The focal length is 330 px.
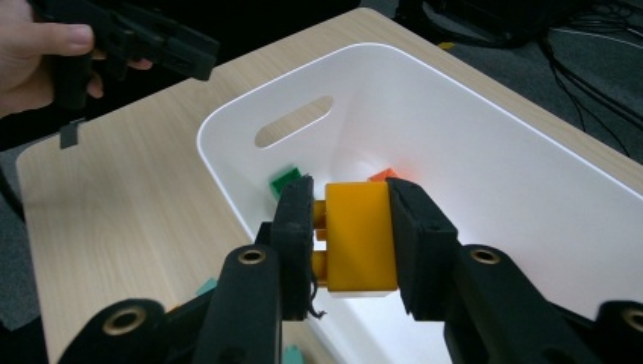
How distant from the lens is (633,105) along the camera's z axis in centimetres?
130.7

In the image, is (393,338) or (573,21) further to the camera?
(573,21)

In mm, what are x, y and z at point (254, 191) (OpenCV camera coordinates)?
(-63, 10, 313)

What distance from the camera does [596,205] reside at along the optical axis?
0.199 metres

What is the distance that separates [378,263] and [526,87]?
1.630 m

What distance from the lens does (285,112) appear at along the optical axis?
0.280 m

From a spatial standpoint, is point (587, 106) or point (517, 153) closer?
point (517, 153)

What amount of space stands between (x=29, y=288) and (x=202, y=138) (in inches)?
43.30

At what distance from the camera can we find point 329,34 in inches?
21.88

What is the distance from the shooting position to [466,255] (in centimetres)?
7.0

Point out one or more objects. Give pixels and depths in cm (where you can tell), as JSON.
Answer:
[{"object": "green block", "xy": [285, 181]}, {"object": "yellow block", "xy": [361, 237], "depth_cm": 9.4}]

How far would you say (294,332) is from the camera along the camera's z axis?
28.5 centimetres

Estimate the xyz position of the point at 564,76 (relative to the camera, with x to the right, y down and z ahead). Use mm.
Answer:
(1062, -456, 1423)

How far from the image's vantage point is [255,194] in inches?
12.40

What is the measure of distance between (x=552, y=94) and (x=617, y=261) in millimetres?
1469

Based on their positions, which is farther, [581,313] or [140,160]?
[140,160]

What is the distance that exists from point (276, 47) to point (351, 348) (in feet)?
1.500

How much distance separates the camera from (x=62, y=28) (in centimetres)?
23.7
